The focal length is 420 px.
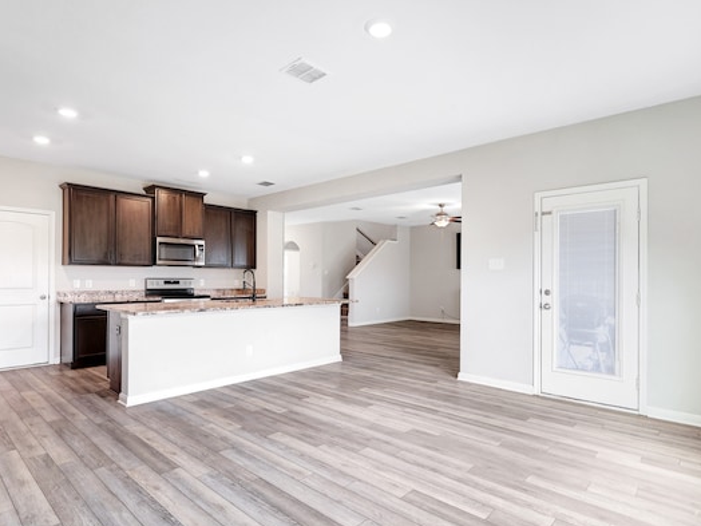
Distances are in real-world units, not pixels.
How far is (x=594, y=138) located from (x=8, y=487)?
16.7 ft

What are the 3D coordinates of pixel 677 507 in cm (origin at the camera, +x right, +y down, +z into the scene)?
(171, 128, 217)

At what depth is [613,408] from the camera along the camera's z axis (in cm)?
378

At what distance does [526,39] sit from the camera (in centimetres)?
263

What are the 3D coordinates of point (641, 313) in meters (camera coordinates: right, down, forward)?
(2.53, 0.44, 3.65)

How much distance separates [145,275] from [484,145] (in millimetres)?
5165

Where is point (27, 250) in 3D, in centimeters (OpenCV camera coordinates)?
(-412, -15, 540)

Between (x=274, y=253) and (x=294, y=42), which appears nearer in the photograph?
(x=294, y=42)

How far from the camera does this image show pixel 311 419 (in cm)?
350

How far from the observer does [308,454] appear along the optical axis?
282 centimetres

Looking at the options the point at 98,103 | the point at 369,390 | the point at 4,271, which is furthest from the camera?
the point at 4,271

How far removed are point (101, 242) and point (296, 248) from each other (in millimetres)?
6293

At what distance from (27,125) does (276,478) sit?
4069 mm

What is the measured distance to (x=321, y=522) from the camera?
204 cm

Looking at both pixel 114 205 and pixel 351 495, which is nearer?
pixel 351 495

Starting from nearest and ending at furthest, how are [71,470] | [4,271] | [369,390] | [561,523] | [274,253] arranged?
1. [561,523]
2. [71,470]
3. [369,390]
4. [4,271]
5. [274,253]

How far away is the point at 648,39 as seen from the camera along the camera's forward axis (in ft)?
8.60

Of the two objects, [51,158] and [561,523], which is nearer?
[561,523]

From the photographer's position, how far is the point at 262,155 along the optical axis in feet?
16.9

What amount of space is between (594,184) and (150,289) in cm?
601

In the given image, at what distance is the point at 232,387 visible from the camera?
14.7 ft

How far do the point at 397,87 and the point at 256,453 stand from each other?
2.88 metres

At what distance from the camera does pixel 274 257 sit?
300 inches
